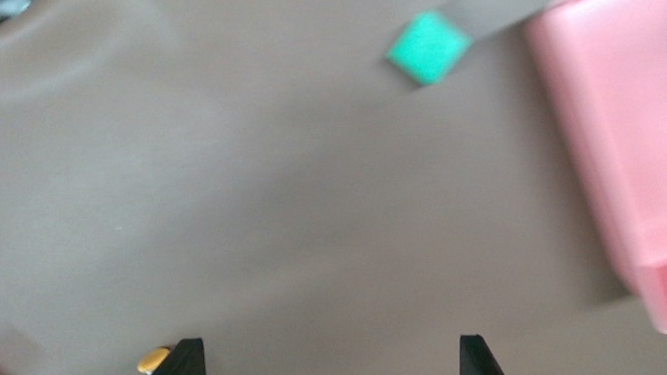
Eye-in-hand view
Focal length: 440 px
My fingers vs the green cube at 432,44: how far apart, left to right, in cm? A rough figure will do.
I'd say 8 centimeters to the right.
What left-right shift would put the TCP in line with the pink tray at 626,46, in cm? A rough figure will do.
It comes to 27 centimeters to the right.
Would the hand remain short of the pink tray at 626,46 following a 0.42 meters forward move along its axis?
No.
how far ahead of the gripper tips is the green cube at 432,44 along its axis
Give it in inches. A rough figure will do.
I'd say 9 inches.
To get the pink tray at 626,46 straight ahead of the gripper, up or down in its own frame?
Go up.
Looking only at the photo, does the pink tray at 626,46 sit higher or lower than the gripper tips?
The pink tray at 626,46 is higher in the photo.
